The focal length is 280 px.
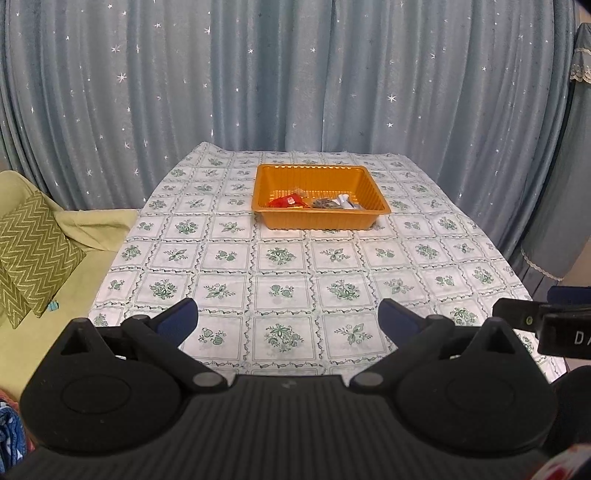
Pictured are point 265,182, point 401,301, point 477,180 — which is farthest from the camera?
point 477,180

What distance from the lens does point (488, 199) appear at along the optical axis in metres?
1.192

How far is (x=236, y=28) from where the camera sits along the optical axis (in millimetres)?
698

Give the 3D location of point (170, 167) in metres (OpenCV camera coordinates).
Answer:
(-0.458, -0.254, 0.984)

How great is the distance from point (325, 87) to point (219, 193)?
0.512m

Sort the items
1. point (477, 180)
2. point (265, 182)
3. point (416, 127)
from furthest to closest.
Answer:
point (477, 180), point (416, 127), point (265, 182)

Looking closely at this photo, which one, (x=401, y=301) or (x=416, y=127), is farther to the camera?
(x=416, y=127)

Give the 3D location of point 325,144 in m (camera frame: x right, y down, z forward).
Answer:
(0.135, -0.320, 0.956)

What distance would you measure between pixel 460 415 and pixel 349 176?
67.5 centimetres

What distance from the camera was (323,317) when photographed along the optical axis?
39.9cm

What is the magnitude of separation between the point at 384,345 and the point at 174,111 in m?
0.946

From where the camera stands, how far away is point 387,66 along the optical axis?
2.576 feet

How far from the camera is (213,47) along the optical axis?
73.4 cm

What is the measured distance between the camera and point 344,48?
0.742 m

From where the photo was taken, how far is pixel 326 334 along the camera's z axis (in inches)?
14.72

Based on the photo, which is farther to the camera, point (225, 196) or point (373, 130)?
point (373, 130)

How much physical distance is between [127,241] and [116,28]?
2.484ft

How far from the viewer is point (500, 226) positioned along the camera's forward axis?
47.50 inches

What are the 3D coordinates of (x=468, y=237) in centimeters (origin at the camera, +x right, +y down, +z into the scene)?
(42.9, 1.0, 55.7)

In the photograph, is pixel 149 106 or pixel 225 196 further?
pixel 149 106

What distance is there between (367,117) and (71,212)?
1292 mm

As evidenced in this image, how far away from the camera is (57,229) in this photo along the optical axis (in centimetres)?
85.8

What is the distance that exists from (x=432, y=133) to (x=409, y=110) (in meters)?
0.203
